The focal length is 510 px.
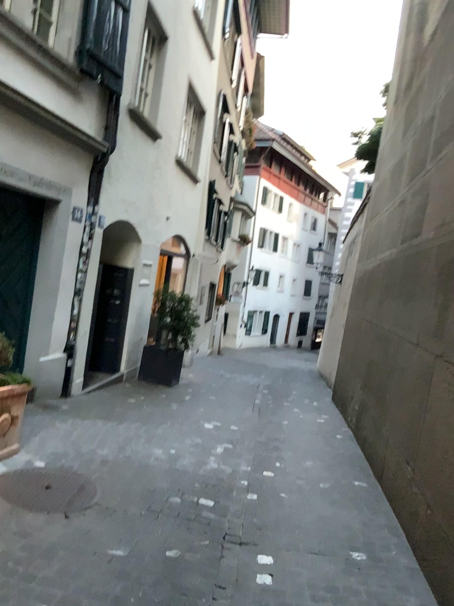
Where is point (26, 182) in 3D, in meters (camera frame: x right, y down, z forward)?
(-1.87, -1.07, 4.75)

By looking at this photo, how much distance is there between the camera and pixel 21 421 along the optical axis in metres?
4.75

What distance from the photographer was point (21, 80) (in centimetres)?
433

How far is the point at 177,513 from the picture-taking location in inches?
133

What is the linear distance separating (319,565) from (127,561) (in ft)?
3.65

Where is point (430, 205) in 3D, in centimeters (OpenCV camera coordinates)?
(184, -81, 457)

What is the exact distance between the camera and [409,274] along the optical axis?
16.1ft

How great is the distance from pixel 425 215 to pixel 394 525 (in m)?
2.68

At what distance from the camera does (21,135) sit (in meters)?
4.66

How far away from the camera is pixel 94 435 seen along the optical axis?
186 inches

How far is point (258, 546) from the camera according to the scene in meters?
3.10

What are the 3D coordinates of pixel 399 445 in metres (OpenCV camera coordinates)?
(1.39, 1.19, 4.07)

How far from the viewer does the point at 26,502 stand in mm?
3141

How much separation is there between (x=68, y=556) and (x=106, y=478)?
116 centimetres

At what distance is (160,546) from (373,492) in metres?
2.19

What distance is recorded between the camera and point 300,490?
419 cm
